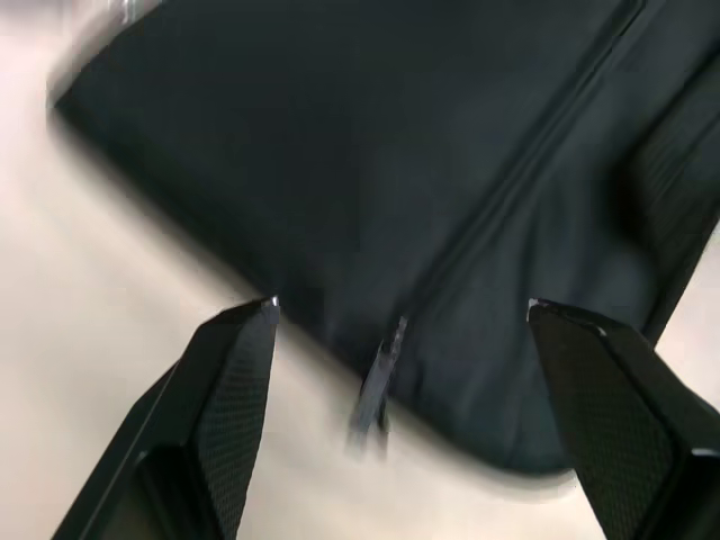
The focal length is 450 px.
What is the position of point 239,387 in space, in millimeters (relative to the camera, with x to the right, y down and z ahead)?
(-20, 20, 74)

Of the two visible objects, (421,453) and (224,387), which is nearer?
(224,387)

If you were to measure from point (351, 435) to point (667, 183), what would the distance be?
0.676 feet

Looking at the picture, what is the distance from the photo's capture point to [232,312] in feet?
0.290

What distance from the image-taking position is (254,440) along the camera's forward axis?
84 millimetres

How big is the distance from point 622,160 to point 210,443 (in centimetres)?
24.9

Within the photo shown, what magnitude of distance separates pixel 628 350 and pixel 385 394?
5.11 inches

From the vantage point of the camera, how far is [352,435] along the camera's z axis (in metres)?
0.181

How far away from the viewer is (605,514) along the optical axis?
2.83 inches

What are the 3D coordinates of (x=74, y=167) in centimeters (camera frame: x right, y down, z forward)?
(-15.1, -5.4, 23.3)

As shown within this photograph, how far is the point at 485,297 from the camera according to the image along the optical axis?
0.206 metres

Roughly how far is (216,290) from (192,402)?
0.504ft

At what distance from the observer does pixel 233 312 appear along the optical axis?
0.088 m

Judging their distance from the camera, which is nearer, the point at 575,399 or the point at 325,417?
the point at 575,399

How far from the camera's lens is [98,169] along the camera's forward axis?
233mm

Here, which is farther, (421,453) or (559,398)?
(421,453)

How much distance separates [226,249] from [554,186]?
16.7cm

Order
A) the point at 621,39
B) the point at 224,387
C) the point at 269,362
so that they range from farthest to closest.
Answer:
the point at 621,39, the point at 269,362, the point at 224,387

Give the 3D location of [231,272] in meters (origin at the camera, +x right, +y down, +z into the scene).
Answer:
(-0.061, 0.002, 0.212)

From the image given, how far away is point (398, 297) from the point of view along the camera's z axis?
0.204 meters

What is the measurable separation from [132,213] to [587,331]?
21.8 cm

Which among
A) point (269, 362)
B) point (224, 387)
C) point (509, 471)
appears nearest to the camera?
point (224, 387)

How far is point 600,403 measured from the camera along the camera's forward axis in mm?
74
